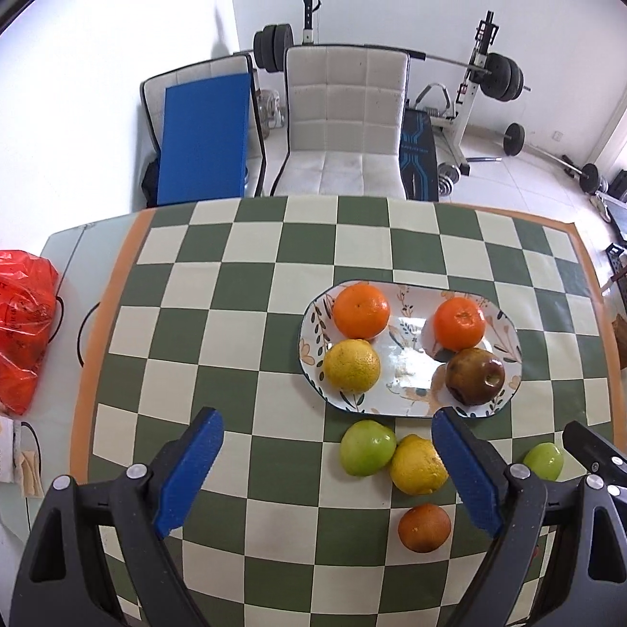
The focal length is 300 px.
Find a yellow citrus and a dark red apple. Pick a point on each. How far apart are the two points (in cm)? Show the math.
Yellow citrus: at (351, 364), depth ≈ 27.5 cm
Dark red apple: at (475, 376), depth ≈ 26.9 cm
Difference across the image ≈ 12.8 cm
Depth difference = 27.5 - 26.9 = 0.6 cm
Distance = sqrt(difference across the image^2 + depth difference^2) = sqrt(12.8^2 + 0.6^2) = 12.8 cm
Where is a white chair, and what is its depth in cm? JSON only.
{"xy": [347, 120], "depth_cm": 82.1}
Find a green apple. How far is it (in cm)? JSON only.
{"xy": [367, 447], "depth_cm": 26.2}
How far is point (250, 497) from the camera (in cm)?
28.1
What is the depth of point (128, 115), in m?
0.610
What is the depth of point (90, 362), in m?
0.335
